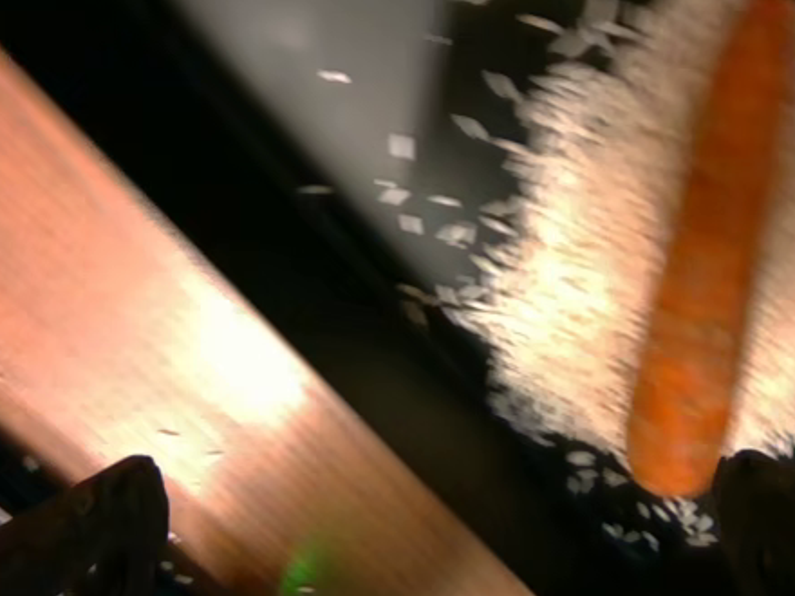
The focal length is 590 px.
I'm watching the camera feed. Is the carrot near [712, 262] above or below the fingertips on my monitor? In the photo, the carrot near [712, 262] is above the fingertips.
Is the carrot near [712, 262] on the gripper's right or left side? The answer is right.
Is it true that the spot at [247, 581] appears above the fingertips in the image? No.
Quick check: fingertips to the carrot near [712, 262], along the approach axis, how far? About 5 centimetres.
